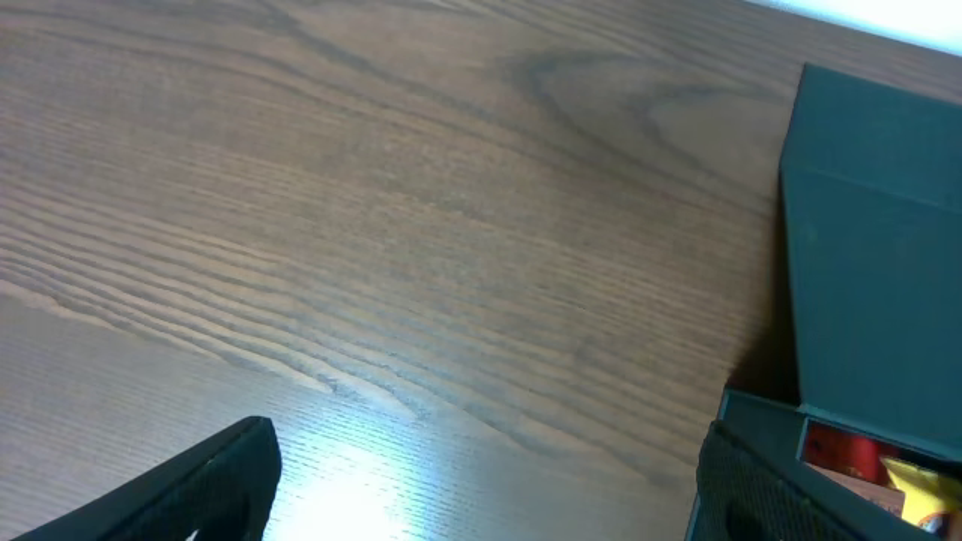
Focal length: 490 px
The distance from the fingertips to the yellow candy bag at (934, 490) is 34.6cm.
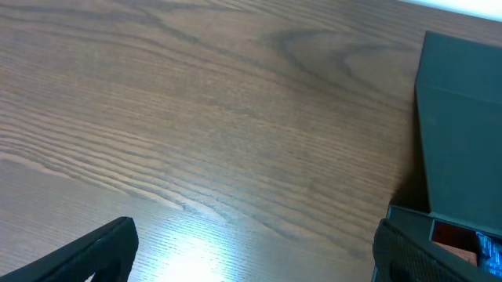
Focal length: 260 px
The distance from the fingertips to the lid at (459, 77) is 38.8cm.
